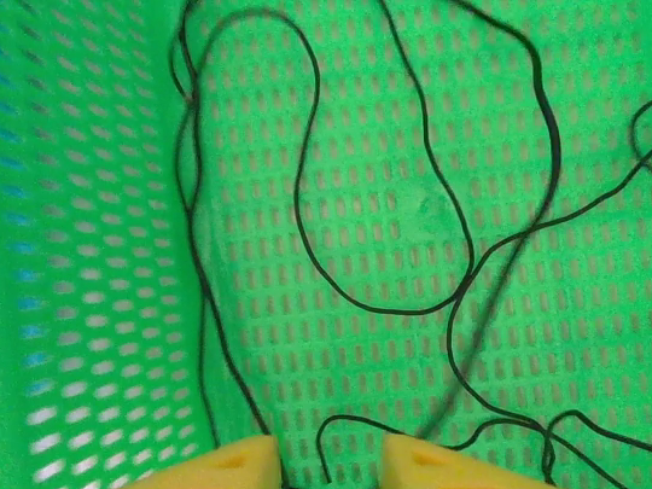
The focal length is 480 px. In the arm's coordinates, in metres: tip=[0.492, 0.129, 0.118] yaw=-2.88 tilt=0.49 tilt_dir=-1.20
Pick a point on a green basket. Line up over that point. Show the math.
Green basket: pixel (75, 232)
Going straight down, the gripper lands at: (342, 376)
Error right in the image ~ -0.075 m
Error up in the image ~ 0.052 m
Image right, in the arm's axes = (cos(yaw), sin(yaw)) = (cos(-2.88), sin(-2.88)) = (-0.966, -0.259)
Image up, in the arm's axes = (-sin(yaw), cos(yaw)) = (0.259, -0.966)
Move = error right * image right + error up * image up = -0.075 * (-0.966, -0.259) + 0.052 * (0.259, -0.966) = (0.086, -0.031) m
Target = tip + move = (0.492, 0.129) + (0.086, -0.031) = (0.578, 0.098) m
Distance to move = sqrt(0.086**2 + (-0.031)**2) = 0.091 m
Lined up before moving (within 0.02 m)? 0.091 >= 0.02, so no
